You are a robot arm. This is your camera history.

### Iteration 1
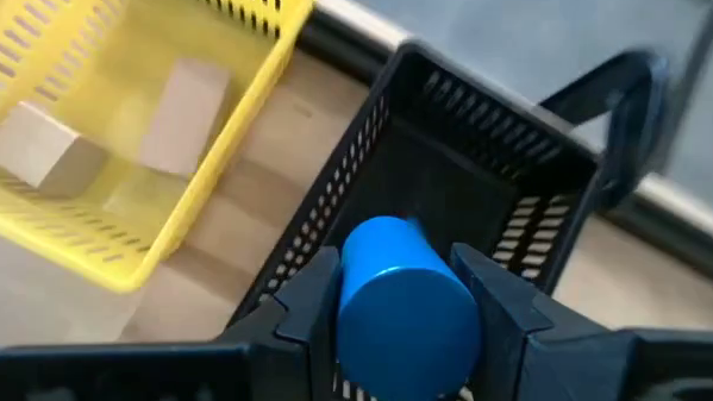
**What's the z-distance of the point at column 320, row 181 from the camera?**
around 6.4 in


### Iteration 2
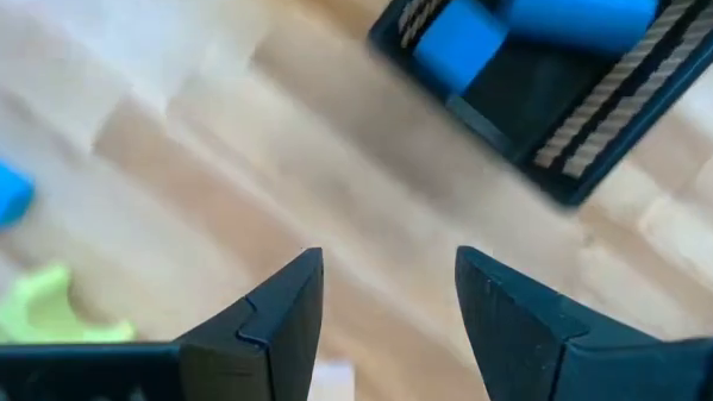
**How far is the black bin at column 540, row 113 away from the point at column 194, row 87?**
around 7.5 in

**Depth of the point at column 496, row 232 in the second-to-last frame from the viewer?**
around 8.7 in


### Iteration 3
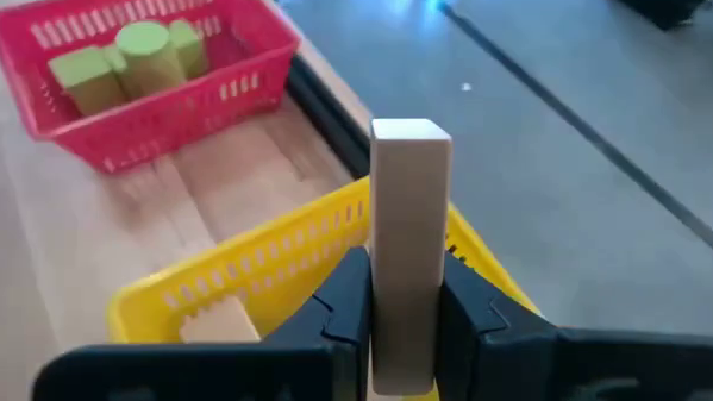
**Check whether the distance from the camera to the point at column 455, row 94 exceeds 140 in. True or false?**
false


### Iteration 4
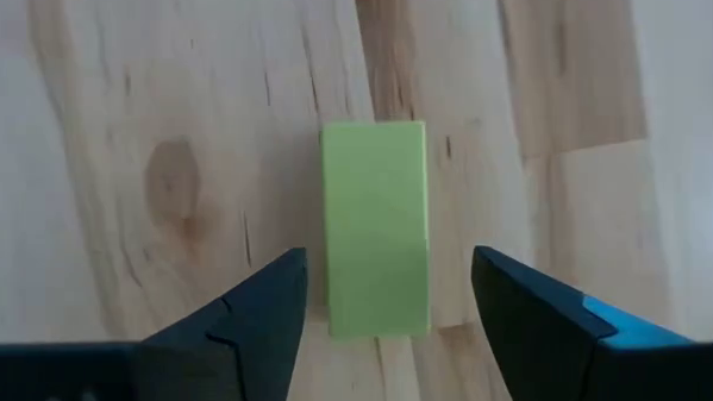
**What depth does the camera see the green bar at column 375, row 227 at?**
around 4.3 in

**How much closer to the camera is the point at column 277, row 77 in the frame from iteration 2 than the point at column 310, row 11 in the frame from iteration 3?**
53.1 in

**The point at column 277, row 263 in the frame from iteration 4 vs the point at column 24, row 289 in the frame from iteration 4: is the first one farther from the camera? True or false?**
false

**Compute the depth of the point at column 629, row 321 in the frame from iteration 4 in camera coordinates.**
around 2.6 in

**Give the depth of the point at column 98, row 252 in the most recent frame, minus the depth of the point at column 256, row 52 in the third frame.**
-6.7 in

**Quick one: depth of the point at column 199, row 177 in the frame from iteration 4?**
around 4.8 in

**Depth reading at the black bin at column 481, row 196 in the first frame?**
around 8.8 in

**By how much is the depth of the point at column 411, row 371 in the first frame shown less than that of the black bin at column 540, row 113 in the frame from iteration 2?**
5.1 in

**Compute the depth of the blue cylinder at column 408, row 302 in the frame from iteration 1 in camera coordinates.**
around 3.0 in

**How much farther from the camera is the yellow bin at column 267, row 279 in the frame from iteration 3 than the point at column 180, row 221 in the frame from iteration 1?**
1.8 in

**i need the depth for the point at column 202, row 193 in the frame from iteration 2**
around 8.7 in

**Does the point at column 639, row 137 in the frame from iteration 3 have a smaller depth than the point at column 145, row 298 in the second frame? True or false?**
false

